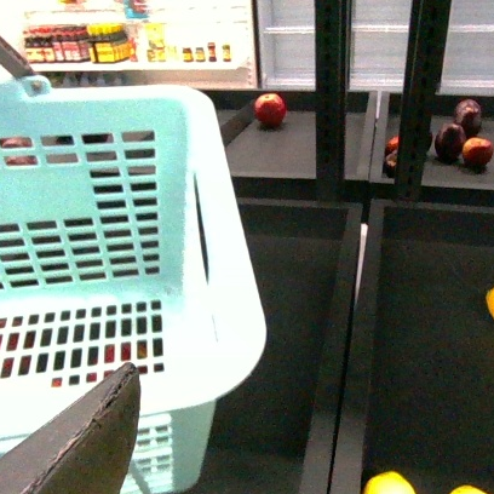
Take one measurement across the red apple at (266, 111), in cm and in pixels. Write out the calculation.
Actual size ≈ 9.9 cm
Endpoints: (253, 111), (286, 111)
Size in pixels = 286 − 253 = 33 px
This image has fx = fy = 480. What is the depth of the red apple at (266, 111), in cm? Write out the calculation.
Depth = focal length × actual size ÷ size in pixels = 480 × 9.9 ÷ 33 = 144.0 cm
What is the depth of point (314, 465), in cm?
45.6
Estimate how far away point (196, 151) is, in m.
0.343
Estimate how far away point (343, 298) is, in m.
0.680
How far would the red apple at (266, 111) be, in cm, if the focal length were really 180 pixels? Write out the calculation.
Depth = focal length × actual size ÷ size in pixels = 180 × 9.9 ÷ 33 = 54.0 cm
